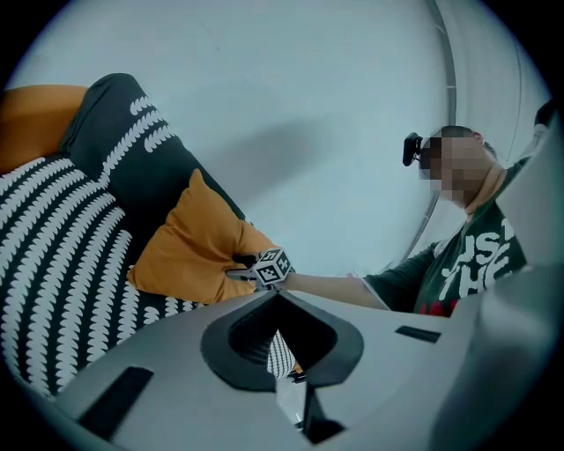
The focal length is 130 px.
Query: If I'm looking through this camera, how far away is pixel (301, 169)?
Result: roughly 0.552 metres
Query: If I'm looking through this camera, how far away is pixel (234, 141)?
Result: roughly 0.407 metres
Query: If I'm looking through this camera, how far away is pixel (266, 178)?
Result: roughly 0.533 metres
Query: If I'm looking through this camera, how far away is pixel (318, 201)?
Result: roughly 0.686 metres
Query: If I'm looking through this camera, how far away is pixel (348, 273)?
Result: roughly 1.267 metres
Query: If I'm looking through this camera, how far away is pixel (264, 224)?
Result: roughly 0.676 metres
